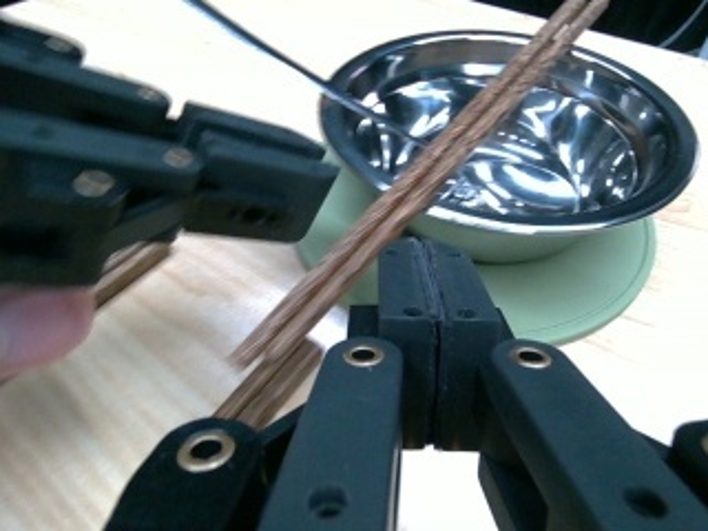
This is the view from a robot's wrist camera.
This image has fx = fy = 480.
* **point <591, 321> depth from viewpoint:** 0.17 meters
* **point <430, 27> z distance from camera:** 0.35 meters
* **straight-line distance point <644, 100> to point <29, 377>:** 0.25 meters
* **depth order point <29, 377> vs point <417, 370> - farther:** Point <29, 377>
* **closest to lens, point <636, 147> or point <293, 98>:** Point <636, 147>
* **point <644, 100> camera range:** 0.19 meters
